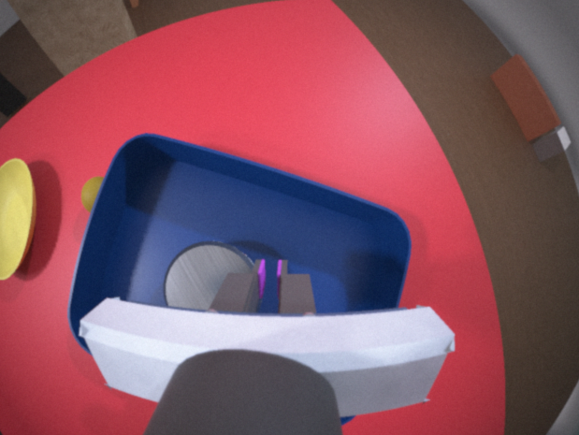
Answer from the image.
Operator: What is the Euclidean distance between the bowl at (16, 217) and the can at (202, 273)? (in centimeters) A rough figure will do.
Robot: 31 cm.
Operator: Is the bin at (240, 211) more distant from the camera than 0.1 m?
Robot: Yes.
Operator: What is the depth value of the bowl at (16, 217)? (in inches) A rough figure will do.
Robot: 7 in.
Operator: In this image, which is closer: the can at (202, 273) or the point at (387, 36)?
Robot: The can at (202, 273).
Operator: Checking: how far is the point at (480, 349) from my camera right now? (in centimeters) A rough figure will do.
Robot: 25 cm.
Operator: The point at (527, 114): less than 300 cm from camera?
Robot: Yes.
